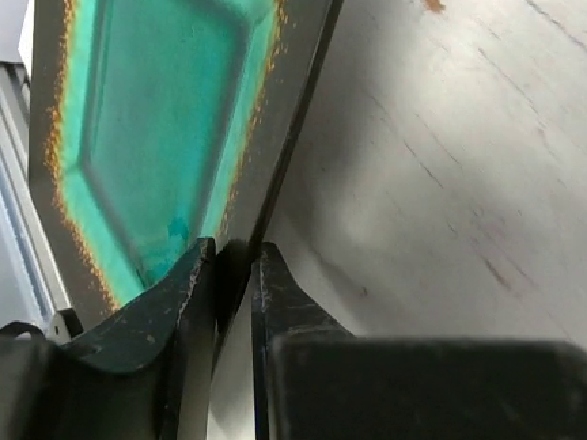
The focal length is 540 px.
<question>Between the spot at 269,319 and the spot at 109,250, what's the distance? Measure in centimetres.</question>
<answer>15.9 cm</answer>
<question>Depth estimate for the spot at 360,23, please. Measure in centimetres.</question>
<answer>14.7 cm</answer>
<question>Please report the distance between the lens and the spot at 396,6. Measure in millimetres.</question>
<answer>138 mm</answer>
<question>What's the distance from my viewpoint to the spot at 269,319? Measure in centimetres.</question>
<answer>8.9 cm</answer>
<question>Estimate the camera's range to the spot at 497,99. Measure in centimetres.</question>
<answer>12.3 cm</answer>
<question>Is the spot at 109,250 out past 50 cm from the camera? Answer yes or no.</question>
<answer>No</answer>
